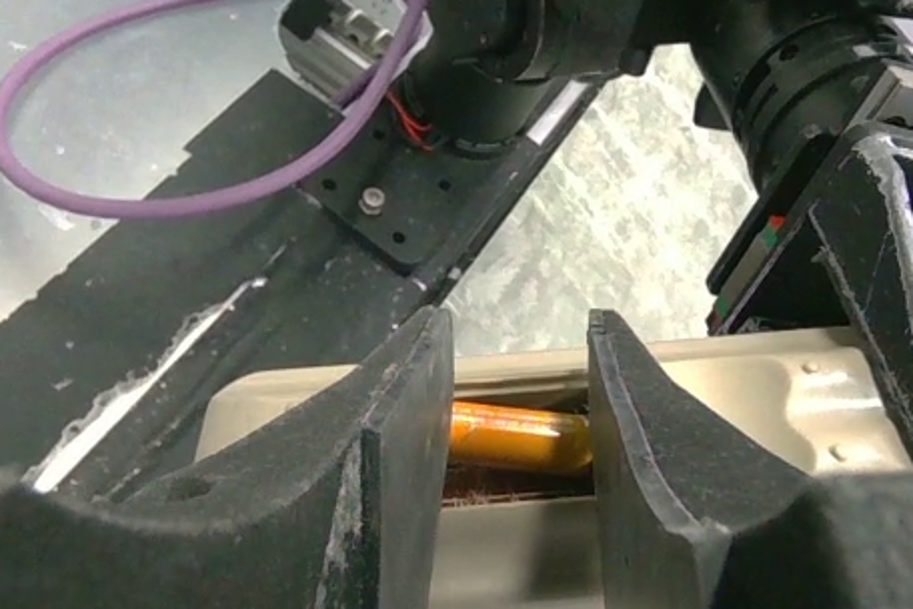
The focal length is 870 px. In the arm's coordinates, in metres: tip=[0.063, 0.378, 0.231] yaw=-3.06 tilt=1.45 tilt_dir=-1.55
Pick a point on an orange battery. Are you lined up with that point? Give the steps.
Orange battery: pixel (525, 439)
Where the gripper would land, going straight down: (499, 350)
Offset right in the image ≈ 0.003 m
Offset up in the image ≈ -0.017 m
Image right, in the arm's axes = (cos(yaw), sin(yaw)) = (cos(-3.06), sin(-3.06)) = (-0.997, -0.082)
Image up, in the arm's axes = (-sin(yaw), cos(yaw)) = (0.082, -0.997)
Move = offset right × image right + offset up × image up = 0.003 × (-0.997, -0.082) + (-0.017) × (0.082, -0.997) = (-0.004, 0.017) m
Goal = tip + move = (0.063, 0.378) + (-0.004, 0.017) = (0.059, 0.395) m
Length of the move = √((-0.004)² + 0.017²) = 0.017 m
Lined up (within 0.02 m)? 0.017 < 0.02, so yes
